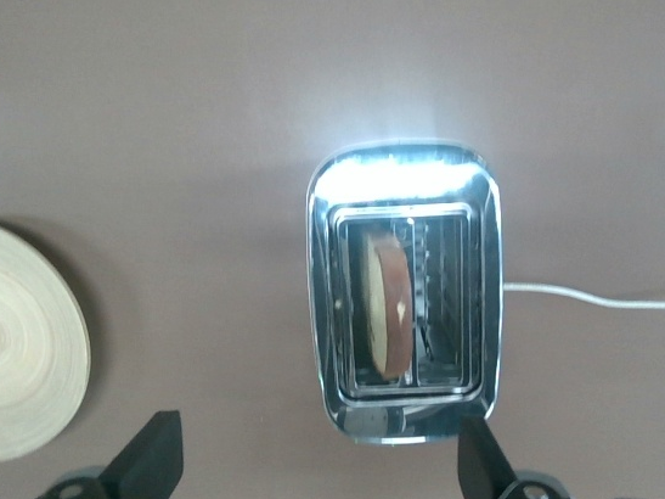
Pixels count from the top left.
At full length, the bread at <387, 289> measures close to 0.109 meters.
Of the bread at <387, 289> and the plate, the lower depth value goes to the bread.
